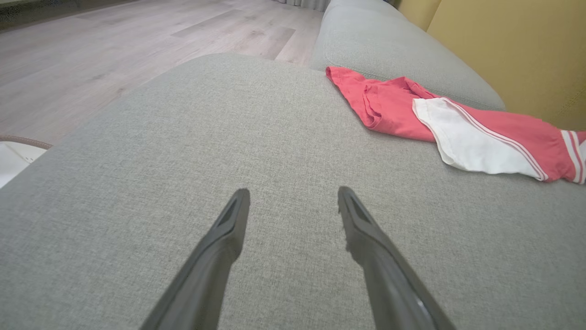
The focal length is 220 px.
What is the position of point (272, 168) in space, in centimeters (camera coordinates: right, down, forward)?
(-1.9, -0.6, 20.5)

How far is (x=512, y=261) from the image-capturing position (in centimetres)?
17.4

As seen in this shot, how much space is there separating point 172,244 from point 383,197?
17.3 centimetres

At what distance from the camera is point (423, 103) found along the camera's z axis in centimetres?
31.6

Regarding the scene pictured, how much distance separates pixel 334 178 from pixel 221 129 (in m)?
0.128

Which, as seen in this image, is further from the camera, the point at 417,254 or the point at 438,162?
the point at 438,162

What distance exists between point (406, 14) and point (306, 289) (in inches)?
88.11

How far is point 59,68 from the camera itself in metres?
0.991

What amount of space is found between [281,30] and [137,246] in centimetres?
231.4

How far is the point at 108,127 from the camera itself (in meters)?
0.228

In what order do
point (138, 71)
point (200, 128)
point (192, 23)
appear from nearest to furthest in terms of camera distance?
point (200, 128) → point (138, 71) → point (192, 23)

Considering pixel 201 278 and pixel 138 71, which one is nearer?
pixel 201 278

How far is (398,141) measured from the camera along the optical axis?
259 mm

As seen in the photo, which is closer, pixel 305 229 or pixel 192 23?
pixel 305 229

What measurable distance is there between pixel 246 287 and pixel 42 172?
8.15 inches

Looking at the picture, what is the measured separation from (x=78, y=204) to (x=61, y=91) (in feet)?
3.676

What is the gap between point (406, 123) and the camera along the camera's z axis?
0.278 meters

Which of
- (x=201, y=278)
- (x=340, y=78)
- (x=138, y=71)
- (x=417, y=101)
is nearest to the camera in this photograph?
(x=201, y=278)

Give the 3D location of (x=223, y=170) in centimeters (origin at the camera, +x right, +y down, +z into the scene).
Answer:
(-6.1, -0.4, 19.7)

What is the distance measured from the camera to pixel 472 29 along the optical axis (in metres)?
0.878

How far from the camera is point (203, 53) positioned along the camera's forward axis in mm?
1334

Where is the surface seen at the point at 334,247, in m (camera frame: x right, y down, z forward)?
(0.031, 0.054, 0.165)

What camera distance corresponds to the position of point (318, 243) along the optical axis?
0.165 meters
